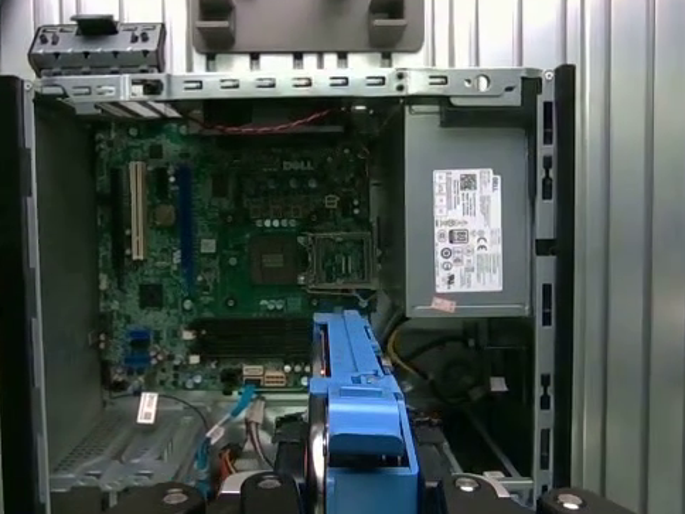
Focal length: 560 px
Operator: distance from pixel (447, 87) to the blue carrier @ (361, 411) (inches)?
Robot: 10
Operator: How much is the distance from pixel (254, 433) to pixel (661, 462) (inches)?
Robot: 15
Operator: What's the distance to pixel (486, 276) from the camera position (inches)?
Robot: 14
Operator: What depth does the camera see the blue carrier @ (361, 411) at (inches)?
Robot: 5
Operator: What's the z-distance of pixel (606, 204) from the camera (inches)?
Robot: 21
Operator: Along the viewing direction, how far away is pixel (254, 433) (inches)?
Robot: 20
Operator: Which object has the greater depth, pixel (9, 320) or pixel (661, 462)?
Robot: pixel (661, 462)
Operator: hey which is further back, pixel (447, 87) or pixel (204, 268)
Robot: pixel (204, 268)
